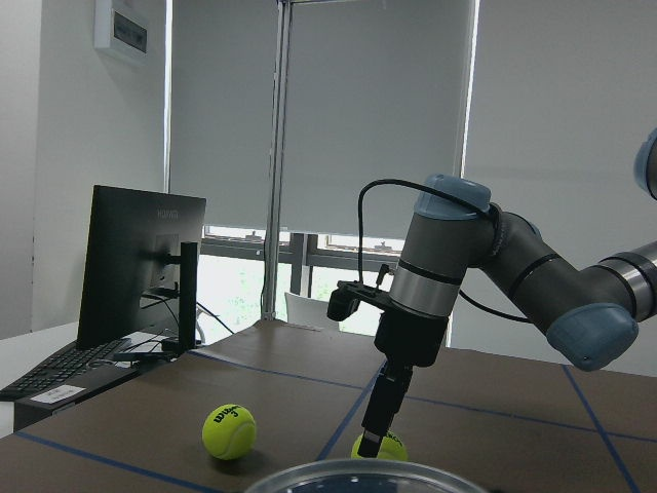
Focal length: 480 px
Prompt: With one ping from a sonar on the camera, would it pick up the echo off the Wilson ball seen at (229, 426) before the one off the monitor seen at (140, 228)? Answer in JSON.
Response: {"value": "yes"}

Prompt: If a sonar at the camera pinged, whose echo would come back first, the Wilson ball seen at (229, 426) or the monitor seen at (140, 228)? Answer in JSON.
Response: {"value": "the Wilson ball"}

